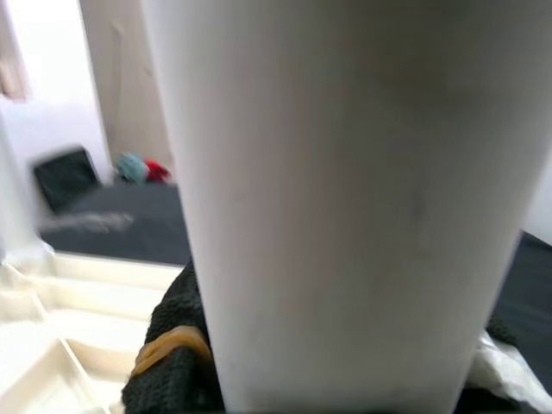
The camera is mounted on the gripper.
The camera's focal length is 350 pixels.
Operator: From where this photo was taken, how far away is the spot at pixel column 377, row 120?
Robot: Looking through the camera, the spot at pixel column 377, row 120 is about 43 mm away.
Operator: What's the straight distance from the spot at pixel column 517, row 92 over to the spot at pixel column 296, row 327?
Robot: The distance separating the spot at pixel column 517, row 92 and the spot at pixel column 296, row 327 is roughly 46 mm.
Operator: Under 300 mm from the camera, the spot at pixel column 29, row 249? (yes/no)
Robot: No
